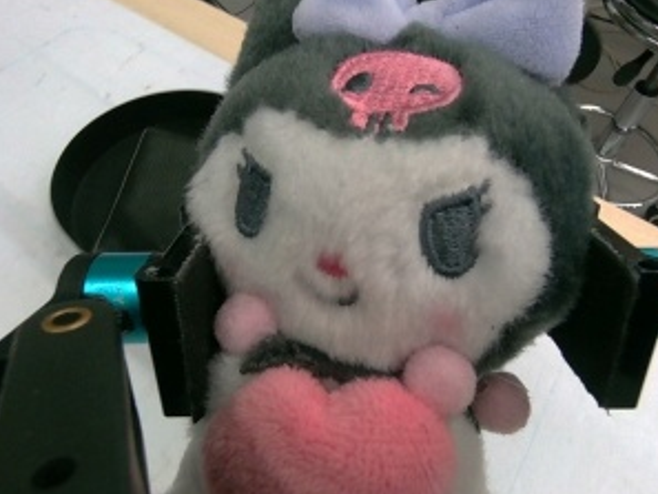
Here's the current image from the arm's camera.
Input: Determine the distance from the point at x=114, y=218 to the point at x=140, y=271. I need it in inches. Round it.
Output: 9 inches
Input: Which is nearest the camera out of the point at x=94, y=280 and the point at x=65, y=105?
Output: The point at x=94, y=280
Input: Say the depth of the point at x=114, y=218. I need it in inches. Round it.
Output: 11 inches
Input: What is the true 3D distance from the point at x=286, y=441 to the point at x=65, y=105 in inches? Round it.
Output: 16 inches
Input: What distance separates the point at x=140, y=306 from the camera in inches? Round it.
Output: 3 inches
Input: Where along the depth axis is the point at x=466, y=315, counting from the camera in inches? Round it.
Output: 3 inches
